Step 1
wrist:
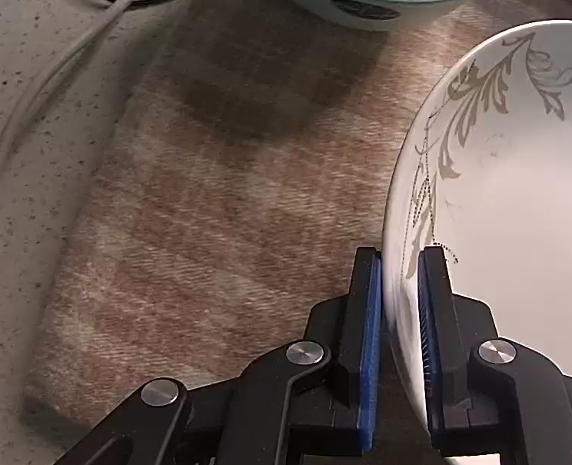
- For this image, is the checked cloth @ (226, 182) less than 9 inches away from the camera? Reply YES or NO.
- YES.
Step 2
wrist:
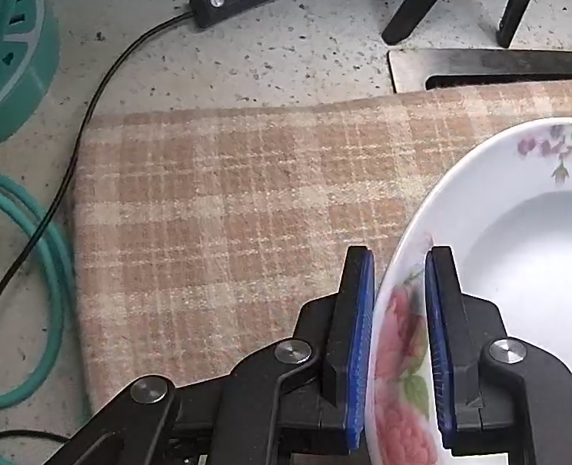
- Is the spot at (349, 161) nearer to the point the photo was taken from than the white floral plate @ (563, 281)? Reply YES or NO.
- NO.
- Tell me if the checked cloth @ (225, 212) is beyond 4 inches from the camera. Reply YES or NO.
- YES.
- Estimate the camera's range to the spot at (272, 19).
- Approximately 10.6 inches.
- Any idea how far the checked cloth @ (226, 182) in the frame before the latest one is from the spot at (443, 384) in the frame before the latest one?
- It comes to 4.9 inches.
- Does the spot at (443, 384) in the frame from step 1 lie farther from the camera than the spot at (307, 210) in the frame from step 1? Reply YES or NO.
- NO.
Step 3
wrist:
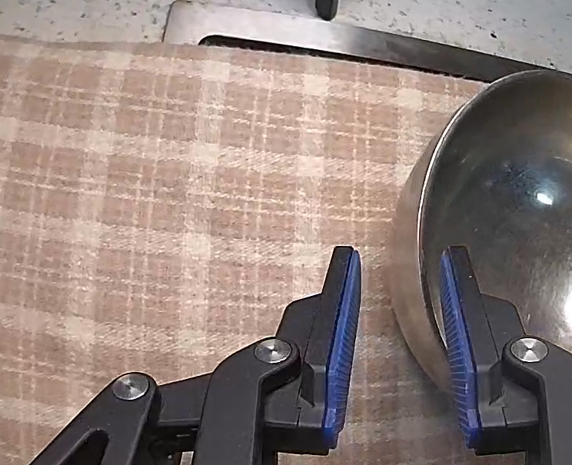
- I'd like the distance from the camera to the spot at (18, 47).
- It's roughly 7.6 inches from the lens.
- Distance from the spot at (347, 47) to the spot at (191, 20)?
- About 3.6 inches apart.
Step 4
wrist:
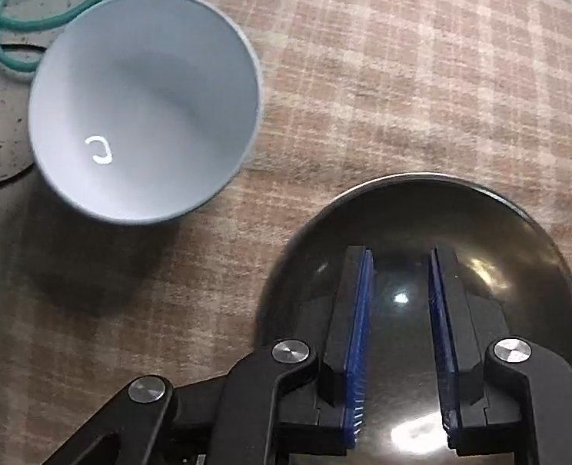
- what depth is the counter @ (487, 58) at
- Maybe 11.4 inches.
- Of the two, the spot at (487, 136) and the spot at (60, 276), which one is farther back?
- It would be the spot at (487, 136).
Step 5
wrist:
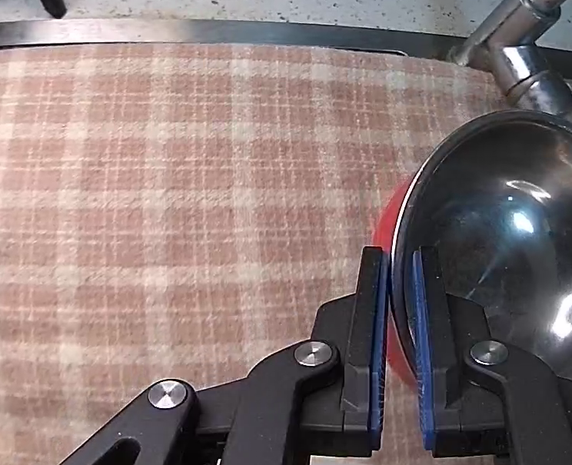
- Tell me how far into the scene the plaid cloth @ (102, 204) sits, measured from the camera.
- About 9.4 inches from the camera.
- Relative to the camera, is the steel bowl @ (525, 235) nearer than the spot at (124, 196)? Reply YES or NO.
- YES.
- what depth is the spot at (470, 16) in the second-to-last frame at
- The camera is 11.8 inches from the spot at (470, 16) in the second-to-last frame.
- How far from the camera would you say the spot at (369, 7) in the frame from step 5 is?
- I'd say 13.2 inches.
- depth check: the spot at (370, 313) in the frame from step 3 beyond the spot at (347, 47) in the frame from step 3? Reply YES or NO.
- NO.
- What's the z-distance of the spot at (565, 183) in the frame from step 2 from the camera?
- 5.9 inches from the camera.
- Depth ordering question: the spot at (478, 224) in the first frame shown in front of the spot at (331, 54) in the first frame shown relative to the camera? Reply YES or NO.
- YES.
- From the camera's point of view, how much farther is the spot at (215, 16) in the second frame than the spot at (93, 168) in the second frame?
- It's 1.9 inches farther away.
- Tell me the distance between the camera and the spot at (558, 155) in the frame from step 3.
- About 6.7 inches.
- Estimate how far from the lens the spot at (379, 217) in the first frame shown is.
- It's roughly 7.2 inches from the lens.
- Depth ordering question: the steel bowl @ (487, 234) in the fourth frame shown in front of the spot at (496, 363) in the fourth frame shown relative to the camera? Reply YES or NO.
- NO.
